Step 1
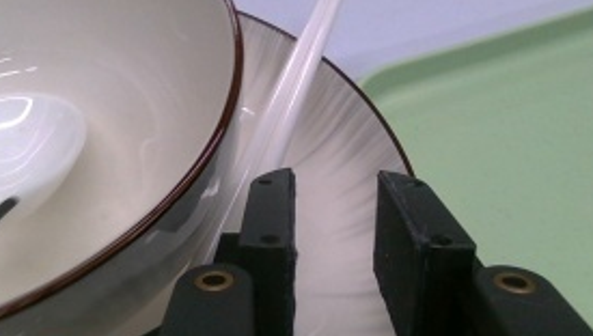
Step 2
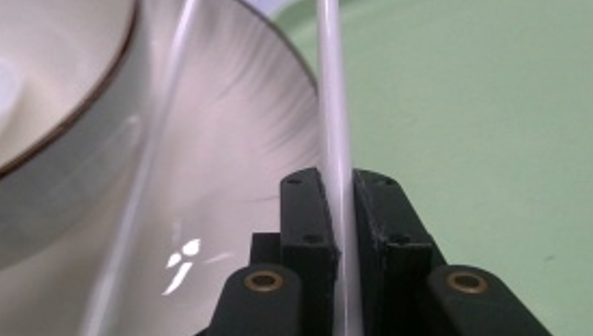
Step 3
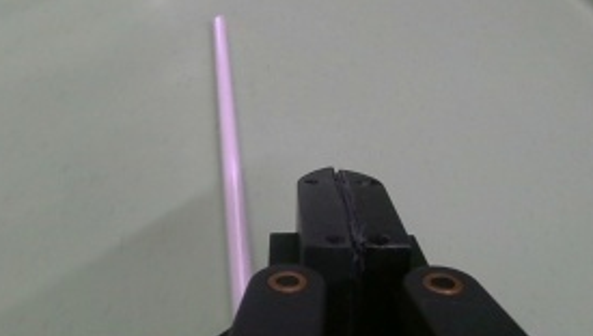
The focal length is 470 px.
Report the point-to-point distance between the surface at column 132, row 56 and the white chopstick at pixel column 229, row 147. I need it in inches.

They're about 1.6 in apart.

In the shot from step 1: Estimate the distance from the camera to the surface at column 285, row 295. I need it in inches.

2.9 in or so.

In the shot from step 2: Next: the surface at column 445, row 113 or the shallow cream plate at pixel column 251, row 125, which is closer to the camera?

The shallow cream plate at pixel column 251, row 125 is closer.

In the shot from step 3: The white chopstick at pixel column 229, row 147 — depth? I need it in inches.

I'd estimate 5.3 in.

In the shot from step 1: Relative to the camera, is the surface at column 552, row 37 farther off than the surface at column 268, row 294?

Yes.

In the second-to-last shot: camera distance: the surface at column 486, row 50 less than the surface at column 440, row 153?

No.

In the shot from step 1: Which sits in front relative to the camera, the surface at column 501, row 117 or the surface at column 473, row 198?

Should be the surface at column 473, row 198.

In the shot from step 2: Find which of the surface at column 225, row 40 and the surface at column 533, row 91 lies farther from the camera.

It's the surface at column 533, row 91.

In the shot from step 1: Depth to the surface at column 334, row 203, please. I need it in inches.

The depth is 5.8 in.

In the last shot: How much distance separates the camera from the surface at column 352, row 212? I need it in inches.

I'd estimate 3.5 in.

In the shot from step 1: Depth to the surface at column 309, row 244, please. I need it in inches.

Close to 5.6 in.

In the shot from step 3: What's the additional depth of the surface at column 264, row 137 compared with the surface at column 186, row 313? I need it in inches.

Close to 1.3 in.

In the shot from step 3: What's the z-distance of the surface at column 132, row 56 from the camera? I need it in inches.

Around 5.6 in.

